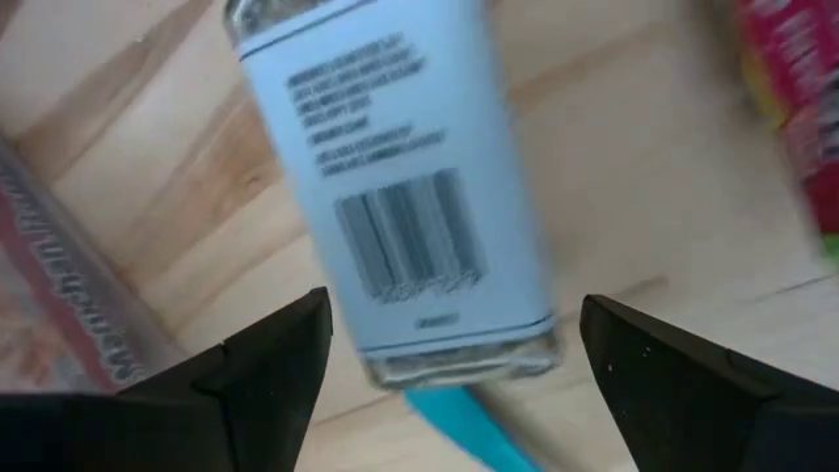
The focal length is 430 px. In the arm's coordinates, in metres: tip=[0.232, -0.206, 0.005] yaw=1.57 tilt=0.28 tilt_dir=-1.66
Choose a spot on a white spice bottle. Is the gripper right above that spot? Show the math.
White spice bottle: at (408, 197)
Where the gripper would land: (461, 310)
Offset right in the image ≈ -0.006 m
Offset up in the image ≈ 0.036 m
Image right, in the arm's axes = (cos(yaw), sin(yaw)) = (cos(1.57), sin(1.57)) = (0.001, 1.000)
Image up, in the arm's axes = (-sin(yaw), cos(yaw)) = (-1.000, 0.001)
Move = offset right × image right + offset up × image up = -0.006 × (0.001, 1.000) + 0.036 × (-1.000, 0.001) = (-0.036, -0.006) m
Target = tip + move = (0.232, -0.206) + (-0.036, -0.006) = (0.196, -0.212) m
Length of the move = √((-0.036)² + (-0.006)²) = 0.036 m
Lined up (within 0.02 m)? 0.036 ≥ 0.02, so no
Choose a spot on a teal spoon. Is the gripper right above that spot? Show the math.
Teal spoon: at (459, 420)
Where the gripper would land: (461, 310)
Offset right in the image ≈ -0.001 m
Offset up in the image ≈ -0.044 m
Image right, in the arm's axes = (cos(yaw), sin(yaw)) = (cos(1.57), sin(1.57)) = (0.001, 1.000)
Image up, in the arm's axes = (-sin(yaw), cos(yaw)) = (-1.000, 0.001)
Move = offset right × image right + offset up × image up = -0.001 × (0.001, 1.000) + (-0.044) × (-1.000, 0.001) = (0.044, -0.001) m
Target = tip + move = (0.232, -0.206) + (0.044, -0.001) = (0.276, -0.207) m
Length of the move = √(0.044² + (-0.001)²) = 0.044 m
Lined up (within 0.02 m)? 0.044 ≥ 0.02, so no
